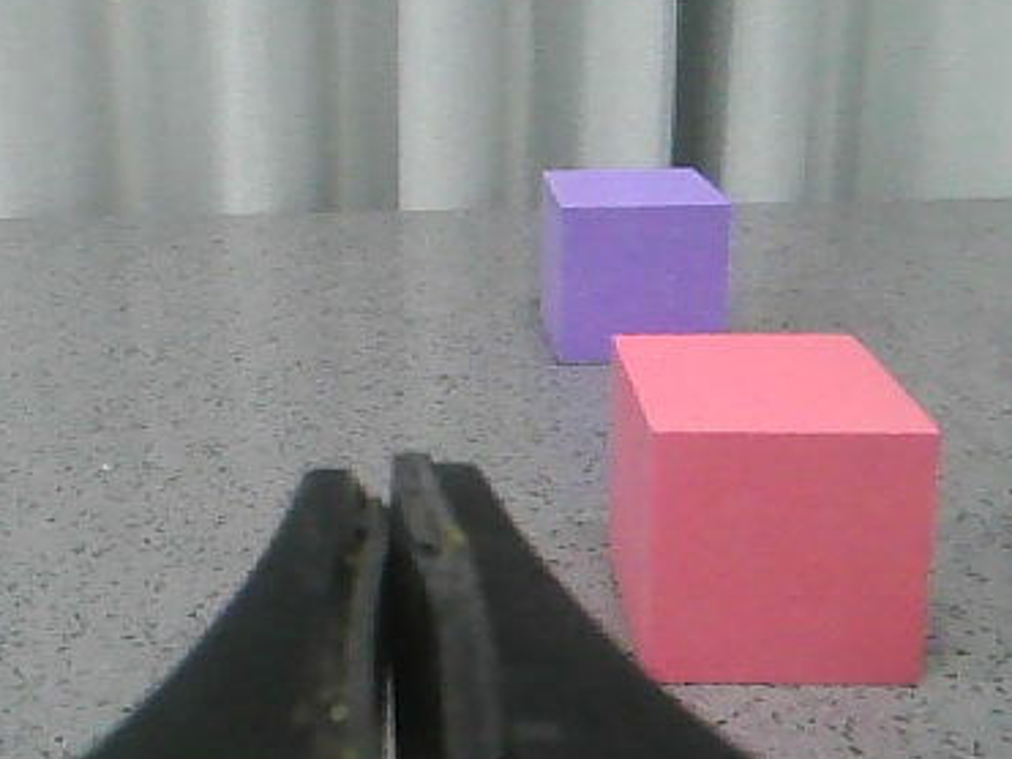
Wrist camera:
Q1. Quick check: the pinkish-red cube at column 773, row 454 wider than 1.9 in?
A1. yes

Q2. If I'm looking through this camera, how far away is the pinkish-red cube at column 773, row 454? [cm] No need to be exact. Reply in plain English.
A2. The pinkish-red cube at column 773, row 454 lies at roughly 28 cm from the camera.

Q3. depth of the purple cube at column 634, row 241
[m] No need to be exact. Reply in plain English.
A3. The estimated depth of the purple cube at column 634, row 241 from the camera is 0.48 m.

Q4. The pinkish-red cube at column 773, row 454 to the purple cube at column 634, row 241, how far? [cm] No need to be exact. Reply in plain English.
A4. Measured point to point, the pinkish-red cube at column 773, row 454 and the purple cube at column 634, row 241 are 20 cm apart.

